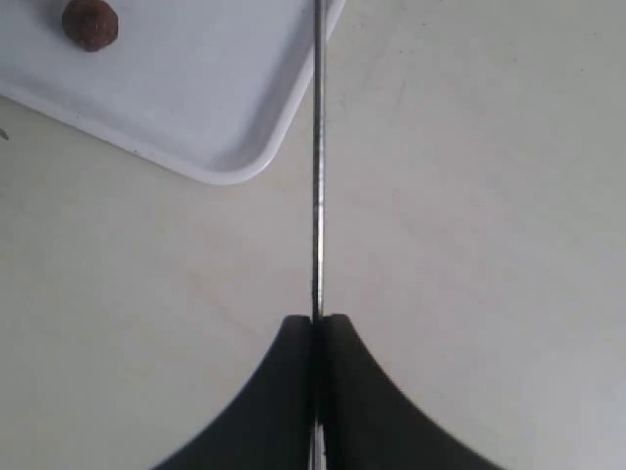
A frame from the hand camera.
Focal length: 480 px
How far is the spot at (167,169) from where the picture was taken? 24.6 centimetres
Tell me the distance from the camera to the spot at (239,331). 24.3 centimetres
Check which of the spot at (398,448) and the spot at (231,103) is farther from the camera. the spot at (231,103)
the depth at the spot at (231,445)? 6.8 centimetres
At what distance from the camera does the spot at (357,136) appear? 26.0 centimetres
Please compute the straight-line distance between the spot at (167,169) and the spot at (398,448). 20.8 centimetres
